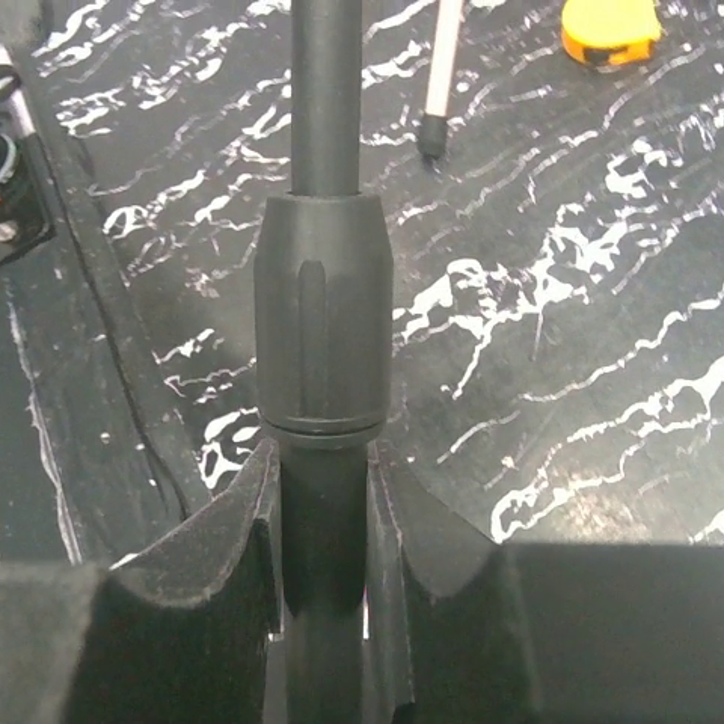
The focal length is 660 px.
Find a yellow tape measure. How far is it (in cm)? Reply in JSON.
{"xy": [631, 29], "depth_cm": 41.9}
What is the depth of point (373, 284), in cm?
10.9
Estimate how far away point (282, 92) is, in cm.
51.1
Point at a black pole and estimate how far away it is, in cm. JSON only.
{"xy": [338, 169], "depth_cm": 10.5}
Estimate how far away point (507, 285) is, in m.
0.40
